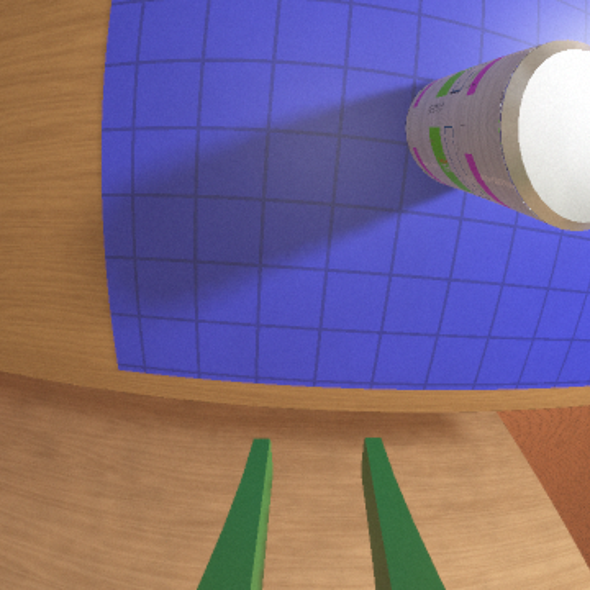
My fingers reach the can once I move 0.065 m right, 0.101 m up and 0.016 m forward.
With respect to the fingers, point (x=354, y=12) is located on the right.
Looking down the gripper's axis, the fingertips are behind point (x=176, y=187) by 0.134 m.
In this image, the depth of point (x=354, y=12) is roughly 0.189 m.
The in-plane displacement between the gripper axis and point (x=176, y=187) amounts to 0.081 m left and 0.071 m up.
